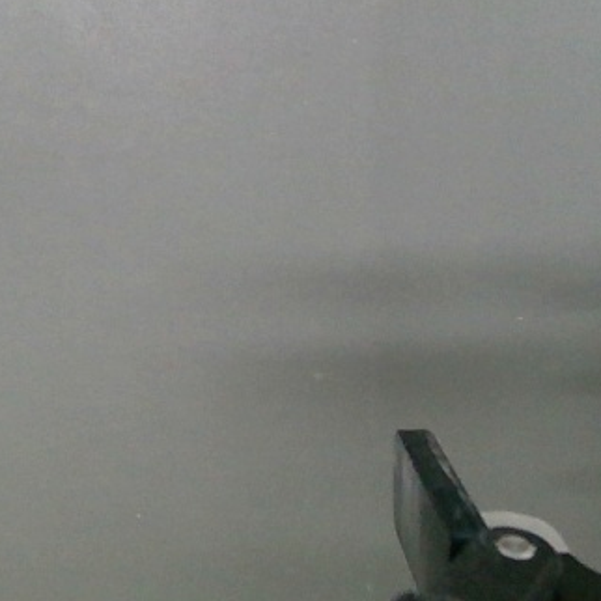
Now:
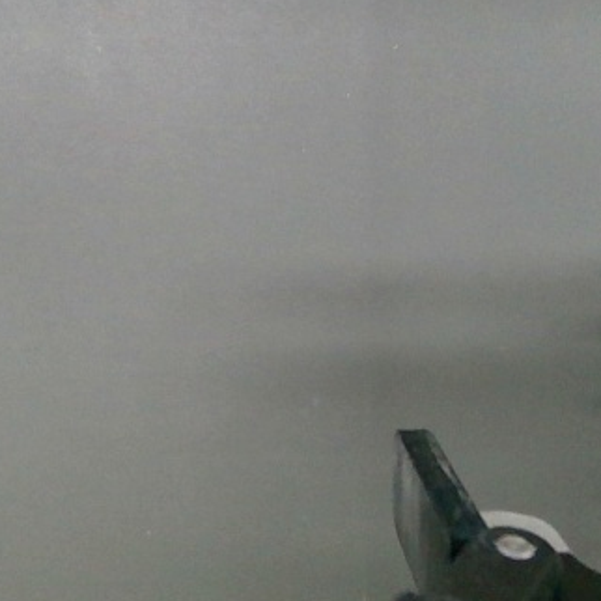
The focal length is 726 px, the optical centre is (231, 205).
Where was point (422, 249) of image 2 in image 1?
[434, 210]
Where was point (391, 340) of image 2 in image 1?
[399, 309]
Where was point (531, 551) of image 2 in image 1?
on the gripper
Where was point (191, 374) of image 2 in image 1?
[183, 345]
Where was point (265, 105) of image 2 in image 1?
[264, 52]
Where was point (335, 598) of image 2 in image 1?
[338, 585]
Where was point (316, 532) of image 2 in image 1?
[318, 515]
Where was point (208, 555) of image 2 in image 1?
[202, 539]
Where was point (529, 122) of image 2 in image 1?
[552, 70]
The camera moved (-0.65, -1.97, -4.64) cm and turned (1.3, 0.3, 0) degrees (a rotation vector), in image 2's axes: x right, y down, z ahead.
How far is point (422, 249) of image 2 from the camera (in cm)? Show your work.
Match in image 1: (434, 210)
Lens distortion: small
With the camera's turn undone = (434, 210) rotated by (-1.3, -0.3, 0) degrees = (430, 226)
Parallax in y = 226 − 249 = -23 px
Pixels from centre = 226 − 205 = 21 px
Depth = (focal length × move down − pixels from centre × move ahead) / parallax = (726 × (-1.97) − 21 × (-4.64)) / (-23) = (-1430.22 − (-97.44)) / (-23) = -1332.78 / (-23) = 57.9 cm
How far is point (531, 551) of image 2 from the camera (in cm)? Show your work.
Match in image 1: it moves with the camera, so can't triangulate
Depth ≈ 10.3 cm
